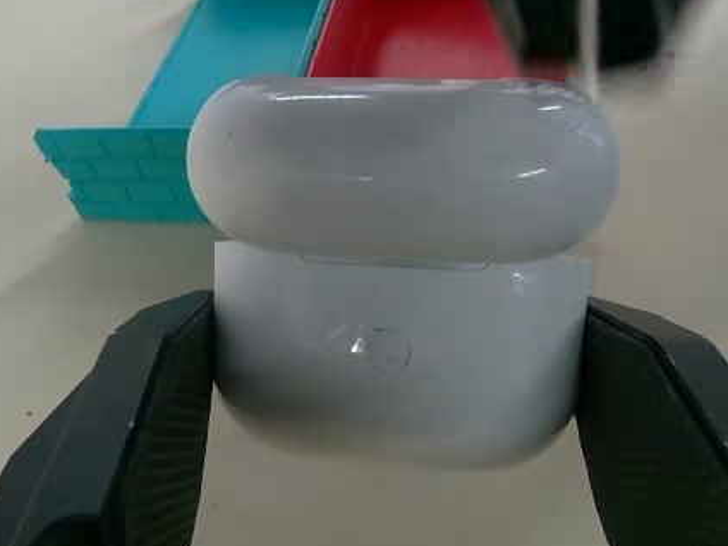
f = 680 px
<question>What is the Euclidean distance between the white case at (399,285) and the spot at (522,95), in inches? Don't guess: give "absent" if it isn't shown.</question>
<answer>Approx. 1.1 in</answer>
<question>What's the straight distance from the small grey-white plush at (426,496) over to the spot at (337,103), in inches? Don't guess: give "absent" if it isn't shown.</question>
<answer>absent</answer>
<question>Estimate the distance from the camera to the spot at (605,339). Measure in inches.</question>
<answer>Approx. 3.3 in</answer>
<question>Along the viewing direction, how far away is the spot at (224,109), in inches?</question>
<answer>Approx. 3.3 in</answer>
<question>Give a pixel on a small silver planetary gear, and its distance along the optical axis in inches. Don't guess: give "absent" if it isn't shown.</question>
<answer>absent</answer>
